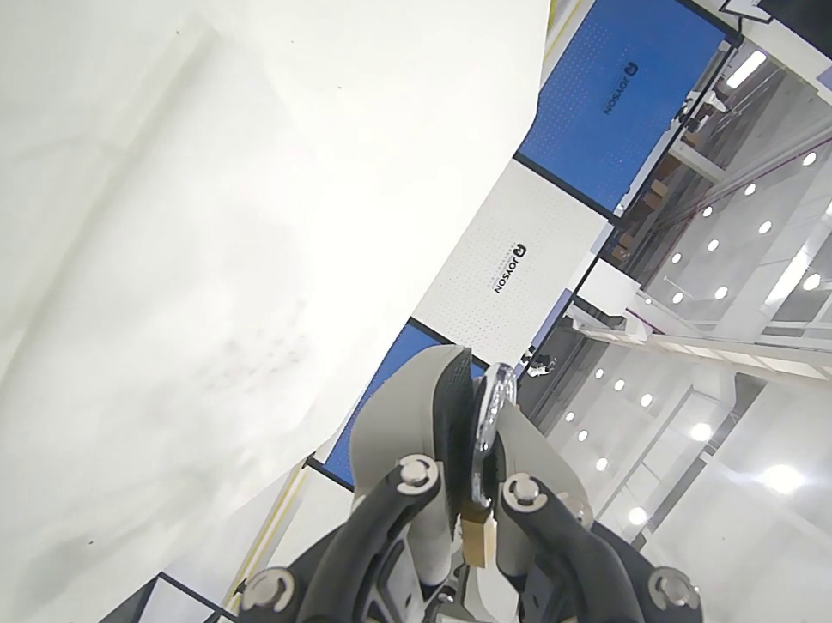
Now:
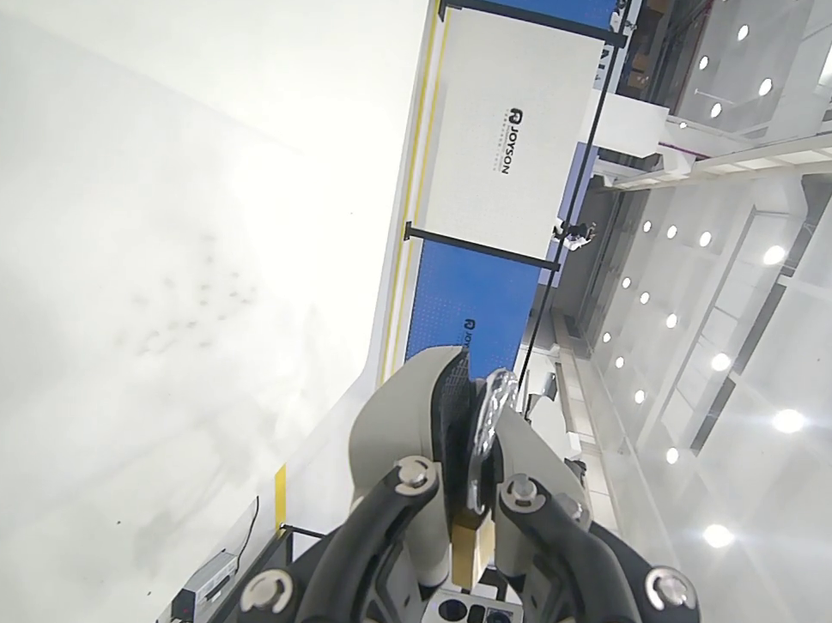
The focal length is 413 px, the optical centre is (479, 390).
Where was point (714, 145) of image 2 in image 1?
[670, 325]
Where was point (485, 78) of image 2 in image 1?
[503, 212]
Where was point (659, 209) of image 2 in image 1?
[613, 362]
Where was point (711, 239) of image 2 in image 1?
[651, 402]
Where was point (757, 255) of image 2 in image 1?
[687, 427]
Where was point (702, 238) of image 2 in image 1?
[644, 398]
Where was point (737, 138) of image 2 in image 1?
[689, 326]
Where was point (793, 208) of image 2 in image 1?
[724, 397]
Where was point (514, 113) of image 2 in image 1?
[519, 248]
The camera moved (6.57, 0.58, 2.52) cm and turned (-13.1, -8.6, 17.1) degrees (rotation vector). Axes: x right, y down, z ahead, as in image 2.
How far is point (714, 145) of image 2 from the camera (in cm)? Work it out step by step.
Match in image 1: (670, 325)
Lens distortion: too large to triangulate
Estimated depth ≈ 858.2 cm
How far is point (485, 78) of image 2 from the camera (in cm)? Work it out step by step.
Match in image 1: (503, 212)
Lens distortion: too large to triangulate
Estimated depth ≈ 261.3 cm
